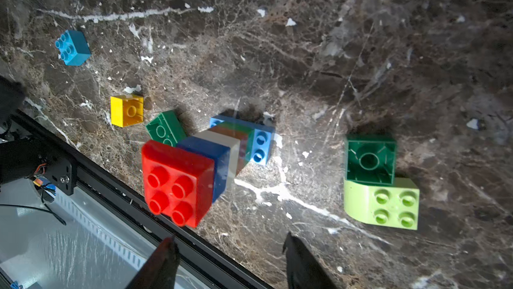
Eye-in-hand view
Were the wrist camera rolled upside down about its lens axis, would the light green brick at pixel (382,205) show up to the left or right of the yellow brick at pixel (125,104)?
Left.
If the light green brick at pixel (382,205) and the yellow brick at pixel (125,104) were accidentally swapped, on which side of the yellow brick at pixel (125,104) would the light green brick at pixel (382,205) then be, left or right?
Left.
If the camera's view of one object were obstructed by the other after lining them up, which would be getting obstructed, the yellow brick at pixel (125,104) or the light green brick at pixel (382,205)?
The yellow brick.
